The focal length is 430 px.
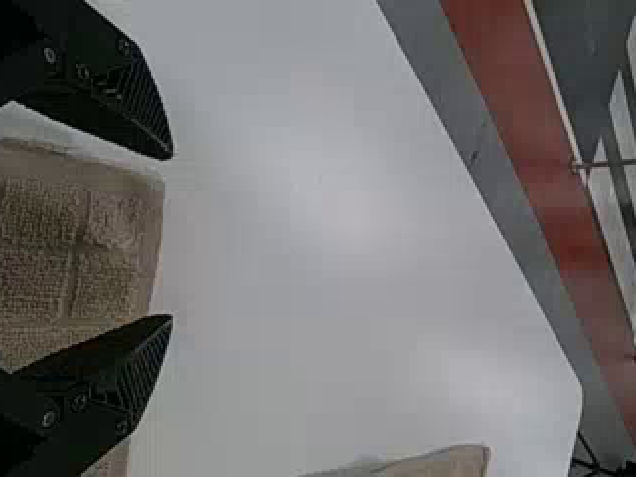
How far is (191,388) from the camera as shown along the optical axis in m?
0.235

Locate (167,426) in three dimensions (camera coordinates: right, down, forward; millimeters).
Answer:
(-78, 98, 226)

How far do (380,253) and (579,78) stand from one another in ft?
11.865

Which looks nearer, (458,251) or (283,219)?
(283,219)

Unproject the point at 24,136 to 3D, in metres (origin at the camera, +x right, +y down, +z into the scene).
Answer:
(-0.123, -0.043, 0.183)

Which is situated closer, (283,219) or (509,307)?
(283,219)

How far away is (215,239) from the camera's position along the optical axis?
0.245m

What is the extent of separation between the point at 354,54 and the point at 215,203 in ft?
0.521

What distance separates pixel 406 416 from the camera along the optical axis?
0.369 metres

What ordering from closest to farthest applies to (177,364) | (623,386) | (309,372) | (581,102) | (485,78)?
1. (177,364)
2. (309,372)
3. (485,78)
4. (581,102)
5. (623,386)

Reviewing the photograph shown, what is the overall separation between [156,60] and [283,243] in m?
0.125

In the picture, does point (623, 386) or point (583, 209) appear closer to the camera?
point (583, 209)

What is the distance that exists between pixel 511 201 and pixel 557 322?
42.11 inches

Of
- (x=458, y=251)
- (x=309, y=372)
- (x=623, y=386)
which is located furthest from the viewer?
(x=623, y=386)

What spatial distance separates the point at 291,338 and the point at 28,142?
0.585 feet

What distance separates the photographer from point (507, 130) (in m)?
2.315

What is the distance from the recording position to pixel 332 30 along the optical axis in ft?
0.979

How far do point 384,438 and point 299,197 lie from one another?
0.698 feet

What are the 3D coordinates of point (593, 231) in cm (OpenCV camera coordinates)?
(223.4, -5.7, 340.8)

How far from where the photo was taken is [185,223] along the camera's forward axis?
0.761 ft

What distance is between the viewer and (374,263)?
0.337 metres

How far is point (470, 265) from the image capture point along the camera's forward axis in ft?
1.415

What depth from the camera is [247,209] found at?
0.259 meters
